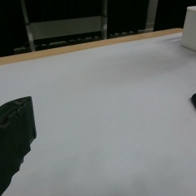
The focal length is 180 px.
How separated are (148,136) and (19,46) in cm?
186.8

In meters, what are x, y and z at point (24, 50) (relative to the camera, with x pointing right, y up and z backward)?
(-0.747, 0.476, -1.825)

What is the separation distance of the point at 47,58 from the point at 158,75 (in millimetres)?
248

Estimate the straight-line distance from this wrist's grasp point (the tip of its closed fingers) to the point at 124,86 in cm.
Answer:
20.6

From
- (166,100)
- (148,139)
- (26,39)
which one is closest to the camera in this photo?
(148,139)

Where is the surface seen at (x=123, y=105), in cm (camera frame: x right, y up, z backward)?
(3.9, -1.2, -26.9)

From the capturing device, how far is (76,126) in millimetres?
235

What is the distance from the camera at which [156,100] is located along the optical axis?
0.914 ft

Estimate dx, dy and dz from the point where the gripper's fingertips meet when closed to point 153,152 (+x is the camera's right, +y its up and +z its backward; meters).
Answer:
(0.049, -0.055, -0.087)

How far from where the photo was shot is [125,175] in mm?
178

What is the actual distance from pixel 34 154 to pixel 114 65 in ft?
0.81

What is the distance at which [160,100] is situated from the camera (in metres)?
0.28

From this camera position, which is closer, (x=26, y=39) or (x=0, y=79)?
(x=0, y=79)

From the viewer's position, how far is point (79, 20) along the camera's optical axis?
173.2 centimetres

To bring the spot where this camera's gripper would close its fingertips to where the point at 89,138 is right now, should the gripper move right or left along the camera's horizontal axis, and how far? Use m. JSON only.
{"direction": "left", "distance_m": 0.025}

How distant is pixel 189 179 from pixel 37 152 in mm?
163

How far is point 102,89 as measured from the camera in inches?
12.04

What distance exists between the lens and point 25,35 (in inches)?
65.54

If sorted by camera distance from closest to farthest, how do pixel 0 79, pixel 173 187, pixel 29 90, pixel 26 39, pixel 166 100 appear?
pixel 173 187 → pixel 166 100 → pixel 29 90 → pixel 0 79 → pixel 26 39

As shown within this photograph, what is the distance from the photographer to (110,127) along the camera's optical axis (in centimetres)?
23.3

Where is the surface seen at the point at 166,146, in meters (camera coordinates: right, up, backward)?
(0.082, -0.058, -0.206)

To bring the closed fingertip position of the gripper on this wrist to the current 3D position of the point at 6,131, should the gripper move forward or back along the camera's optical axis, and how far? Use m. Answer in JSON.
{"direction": "back", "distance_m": 0.045}

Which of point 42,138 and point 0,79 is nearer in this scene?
point 42,138

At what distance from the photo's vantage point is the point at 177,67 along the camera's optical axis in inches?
14.74

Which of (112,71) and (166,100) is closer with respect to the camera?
(166,100)

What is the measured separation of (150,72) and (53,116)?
0.702 ft

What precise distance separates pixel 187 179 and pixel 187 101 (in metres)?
0.14
